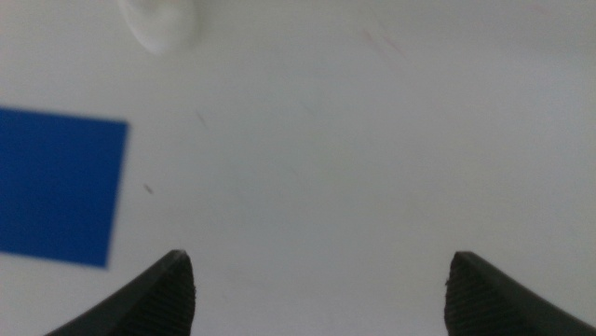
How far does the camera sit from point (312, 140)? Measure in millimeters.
289 millimetres
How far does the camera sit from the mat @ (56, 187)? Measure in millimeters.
301 millimetres
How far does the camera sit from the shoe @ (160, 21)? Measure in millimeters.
315 millimetres
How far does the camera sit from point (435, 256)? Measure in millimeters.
267 millimetres
